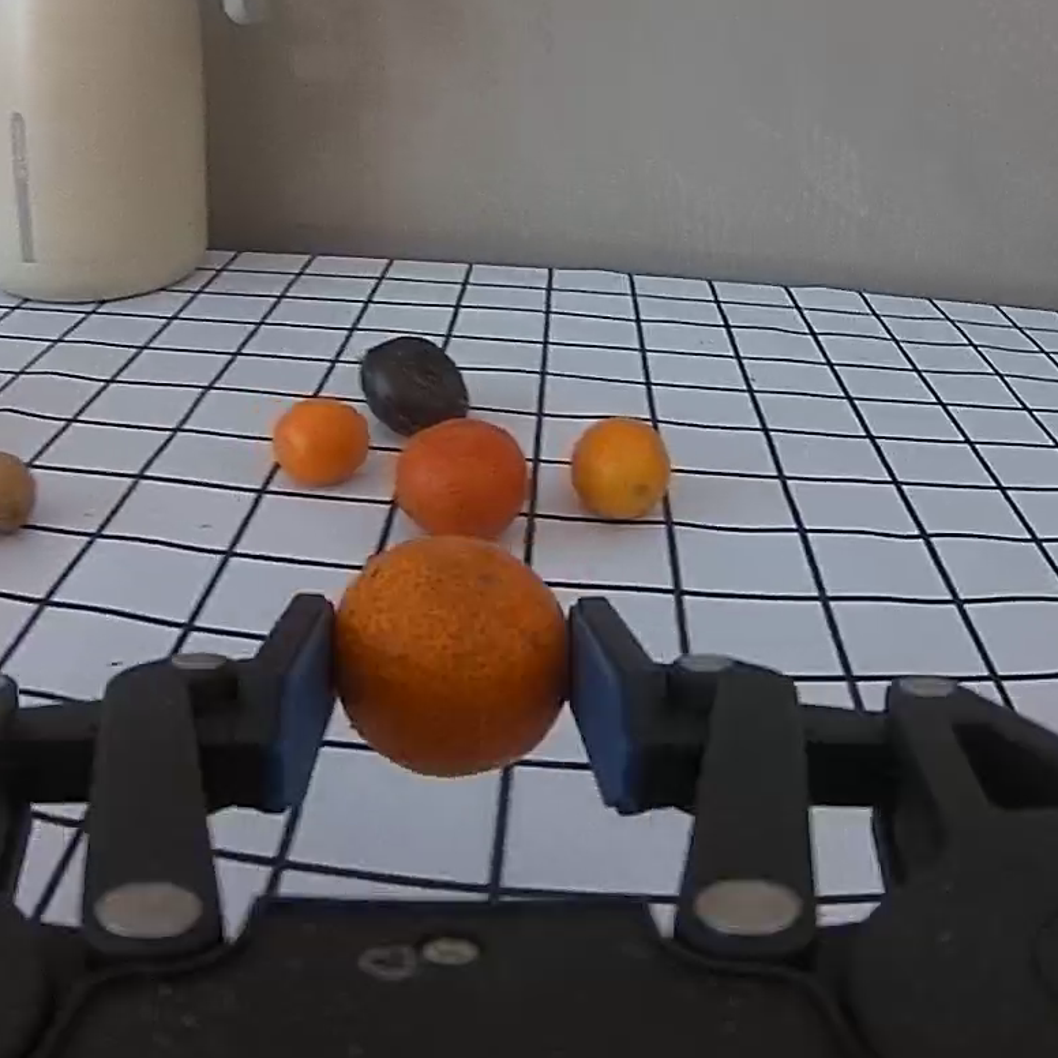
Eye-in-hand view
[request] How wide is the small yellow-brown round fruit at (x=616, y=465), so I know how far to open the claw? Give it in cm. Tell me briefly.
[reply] Maybe 3.3 centimeters.
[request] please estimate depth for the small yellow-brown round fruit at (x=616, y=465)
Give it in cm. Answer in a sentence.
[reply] The camera is 33.0 centimeters from the small yellow-brown round fruit at (x=616, y=465).
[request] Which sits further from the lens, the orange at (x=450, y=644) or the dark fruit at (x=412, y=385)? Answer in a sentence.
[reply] That would be the dark fruit.
